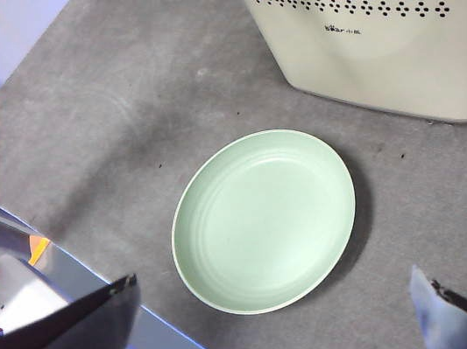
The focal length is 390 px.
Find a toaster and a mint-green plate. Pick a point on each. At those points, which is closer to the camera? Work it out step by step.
Toaster: at (446, 60), depth ≈ 30.4 cm
Mint-green plate: at (264, 220), depth ≈ 40.8 cm
Compare the depths: 30.4 < 40.8
Closer to the camera: toaster
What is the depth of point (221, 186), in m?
0.440
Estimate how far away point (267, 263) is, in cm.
38.9
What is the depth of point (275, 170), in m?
0.420
